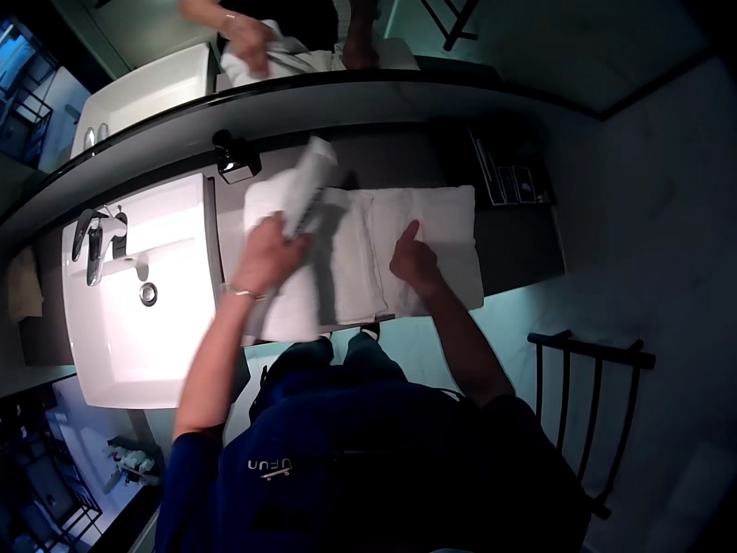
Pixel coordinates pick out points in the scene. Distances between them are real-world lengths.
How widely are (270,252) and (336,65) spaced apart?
22.30 inches

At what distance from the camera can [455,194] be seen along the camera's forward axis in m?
0.535

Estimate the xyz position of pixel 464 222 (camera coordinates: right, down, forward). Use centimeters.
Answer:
(19.3, -10.7, 53.6)

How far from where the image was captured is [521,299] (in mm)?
933

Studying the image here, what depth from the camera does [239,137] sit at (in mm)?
475

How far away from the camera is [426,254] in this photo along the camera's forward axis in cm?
48.3

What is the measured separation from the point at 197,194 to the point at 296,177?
27.4 cm

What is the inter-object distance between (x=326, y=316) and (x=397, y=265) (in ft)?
0.534

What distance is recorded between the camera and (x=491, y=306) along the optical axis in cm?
109.8

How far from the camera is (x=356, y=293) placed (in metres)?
0.538

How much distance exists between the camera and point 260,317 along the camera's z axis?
0.378 m

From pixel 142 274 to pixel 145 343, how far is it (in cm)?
18.4

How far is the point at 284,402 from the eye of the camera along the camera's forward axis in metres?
0.282

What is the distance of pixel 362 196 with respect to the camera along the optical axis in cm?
55.0

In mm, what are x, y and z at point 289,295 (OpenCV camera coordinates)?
(-106, 25, 371)

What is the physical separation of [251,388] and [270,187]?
422 millimetres

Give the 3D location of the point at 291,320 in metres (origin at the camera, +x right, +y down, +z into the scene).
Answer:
(-0.107, 0.061, 0.381)
